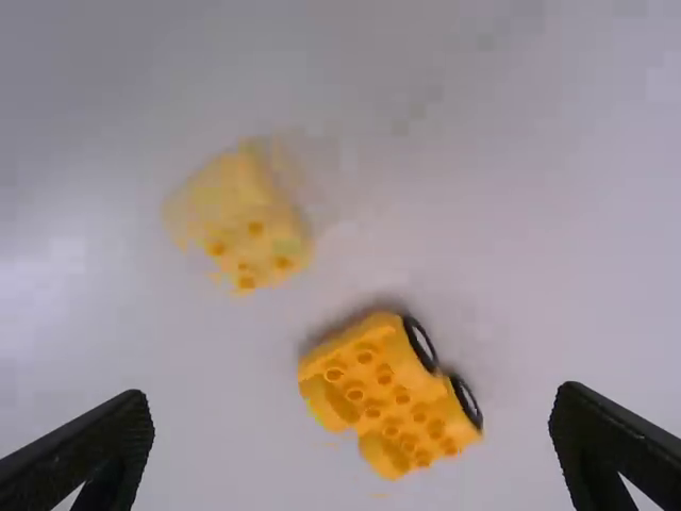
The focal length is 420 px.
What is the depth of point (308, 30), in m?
0.134
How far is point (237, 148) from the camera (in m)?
0.152
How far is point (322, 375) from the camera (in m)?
0.183
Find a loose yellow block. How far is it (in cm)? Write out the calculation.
Position in the image: (245, 219)
Endpoints: (211, 160), (262, 287)
Apparent size = sqrt((262 - 211)^2 + (287 - 160)^2) = 137 px
Physical size: about 5.2 cm
Depth = focal length * physical size / apparent size = 420 * 5.2 / 137 = 15.9 cm
